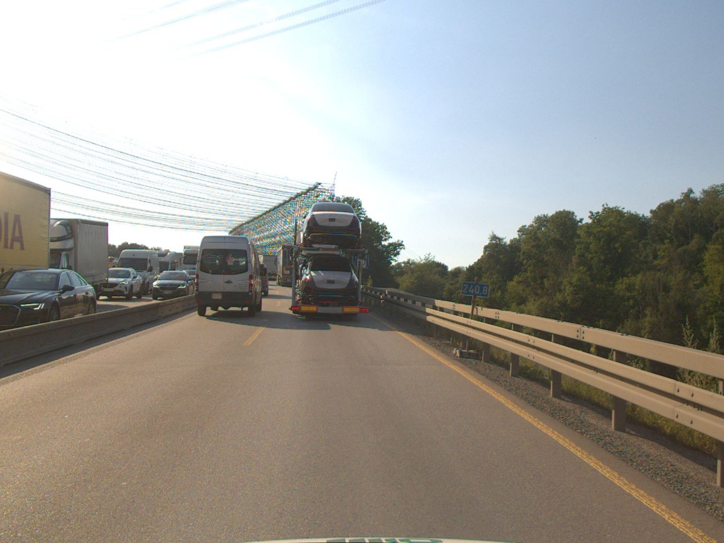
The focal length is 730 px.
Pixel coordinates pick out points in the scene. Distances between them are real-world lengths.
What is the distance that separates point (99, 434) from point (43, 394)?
244 cm

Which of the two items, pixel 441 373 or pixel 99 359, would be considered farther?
pixel 99 359

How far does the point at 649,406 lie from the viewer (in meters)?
6.32

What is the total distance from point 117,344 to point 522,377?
8256 mm

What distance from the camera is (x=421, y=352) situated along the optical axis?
14221 millimetres

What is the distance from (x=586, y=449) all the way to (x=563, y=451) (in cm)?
21

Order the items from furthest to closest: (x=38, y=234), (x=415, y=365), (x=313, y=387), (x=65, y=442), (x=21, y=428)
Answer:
(x=38, y=234), (x=415, y=365), (x=313, y=387), (x=21, y=428), (x=65, y=442)

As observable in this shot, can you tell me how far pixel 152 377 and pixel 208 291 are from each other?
530 inches

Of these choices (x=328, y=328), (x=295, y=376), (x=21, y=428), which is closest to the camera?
(x=21, y=428)

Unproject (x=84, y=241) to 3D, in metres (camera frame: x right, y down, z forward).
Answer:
(-10.96, -1.14, 28.61)

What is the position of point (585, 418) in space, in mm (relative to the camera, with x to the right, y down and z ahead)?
(2477, 1556, 8175)

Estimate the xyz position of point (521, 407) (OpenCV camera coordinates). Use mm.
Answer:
(1817, 1476, 8388)

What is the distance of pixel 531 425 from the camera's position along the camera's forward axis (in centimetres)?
745

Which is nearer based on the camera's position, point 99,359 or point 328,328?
point 99,359

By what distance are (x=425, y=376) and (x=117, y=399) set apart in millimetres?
4542

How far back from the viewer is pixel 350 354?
13.8m

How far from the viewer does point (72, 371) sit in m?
10.9

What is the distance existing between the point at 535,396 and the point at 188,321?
14742mm

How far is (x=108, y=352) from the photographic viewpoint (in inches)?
532

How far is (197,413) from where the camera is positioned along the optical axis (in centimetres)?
772

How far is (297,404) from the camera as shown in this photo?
8.32 meters

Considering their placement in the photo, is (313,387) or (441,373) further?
(441,373)

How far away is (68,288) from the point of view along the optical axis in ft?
55.8
